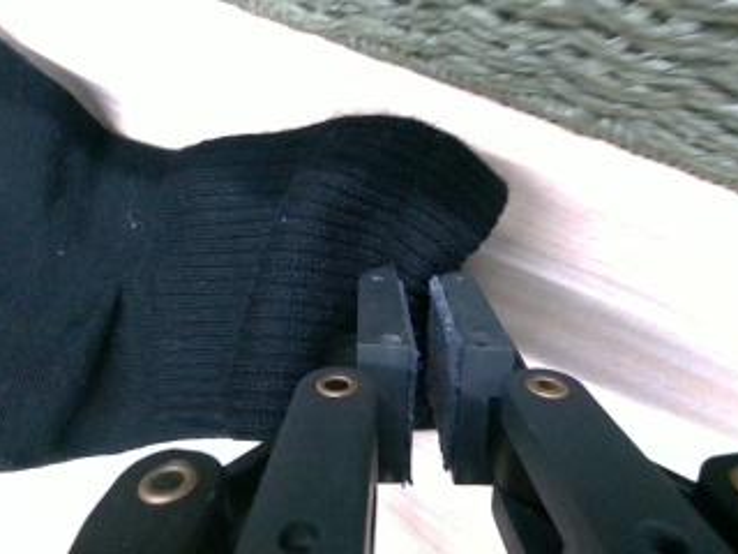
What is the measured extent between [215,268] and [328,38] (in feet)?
0.243

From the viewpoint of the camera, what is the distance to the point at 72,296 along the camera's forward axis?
133mm

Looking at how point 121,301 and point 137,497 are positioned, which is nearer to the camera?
point 137,497

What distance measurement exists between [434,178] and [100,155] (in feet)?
0.328

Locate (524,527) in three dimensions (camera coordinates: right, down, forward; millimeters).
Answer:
(21, 34, 68)

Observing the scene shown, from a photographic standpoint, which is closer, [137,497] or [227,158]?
[137,497]

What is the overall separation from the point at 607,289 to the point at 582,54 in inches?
2.34

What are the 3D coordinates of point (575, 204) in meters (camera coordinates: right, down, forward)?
(0.055, -0.019, 0.133)

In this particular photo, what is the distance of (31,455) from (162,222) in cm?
6.6

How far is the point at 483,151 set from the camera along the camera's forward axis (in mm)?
137

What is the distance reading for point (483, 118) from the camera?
13.8 cm

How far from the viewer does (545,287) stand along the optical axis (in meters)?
0.132

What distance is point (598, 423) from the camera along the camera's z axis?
6.5cm

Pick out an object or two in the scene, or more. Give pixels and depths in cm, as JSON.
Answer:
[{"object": "ribbed cuff", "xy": [264, 264], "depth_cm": 10.8}]

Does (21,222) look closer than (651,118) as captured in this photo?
No

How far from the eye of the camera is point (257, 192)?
0.390 ft

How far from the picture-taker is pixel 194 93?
0.147 m

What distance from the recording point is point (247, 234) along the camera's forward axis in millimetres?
117
